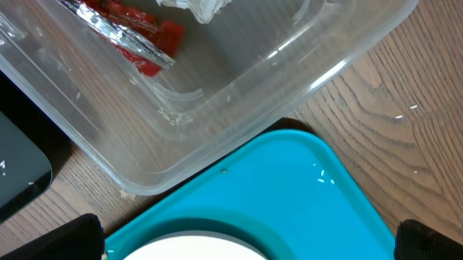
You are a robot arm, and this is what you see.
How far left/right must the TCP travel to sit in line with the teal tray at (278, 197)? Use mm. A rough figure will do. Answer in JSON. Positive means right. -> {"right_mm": 26}
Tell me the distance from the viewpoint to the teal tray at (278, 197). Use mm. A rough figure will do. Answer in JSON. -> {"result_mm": 288}
